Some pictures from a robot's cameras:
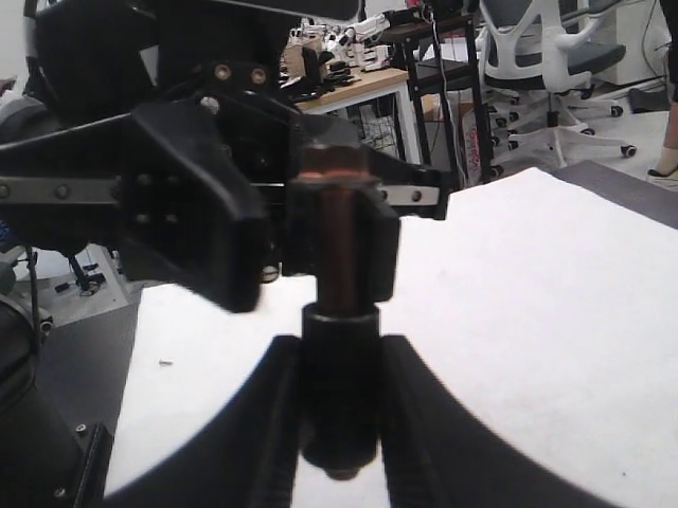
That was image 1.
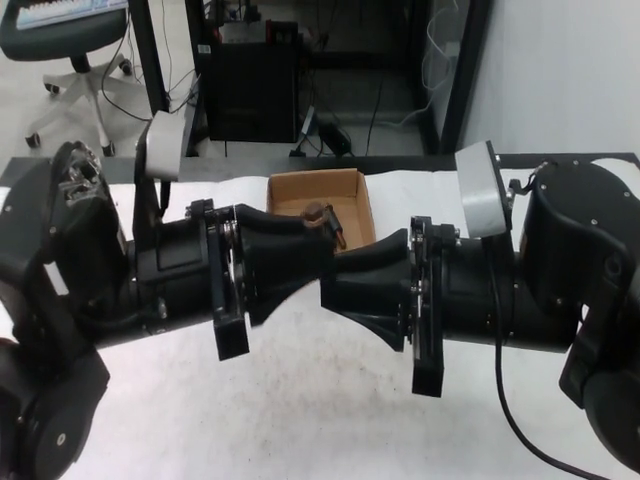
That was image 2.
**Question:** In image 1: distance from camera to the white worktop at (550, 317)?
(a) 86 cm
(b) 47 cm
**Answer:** (b)

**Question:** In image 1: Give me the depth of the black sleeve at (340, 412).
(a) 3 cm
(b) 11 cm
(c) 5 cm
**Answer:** (b)

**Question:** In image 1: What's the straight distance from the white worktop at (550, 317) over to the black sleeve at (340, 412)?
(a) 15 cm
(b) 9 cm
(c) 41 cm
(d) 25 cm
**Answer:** (c)

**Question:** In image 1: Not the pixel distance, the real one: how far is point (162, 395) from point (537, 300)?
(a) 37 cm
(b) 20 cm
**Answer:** (a)

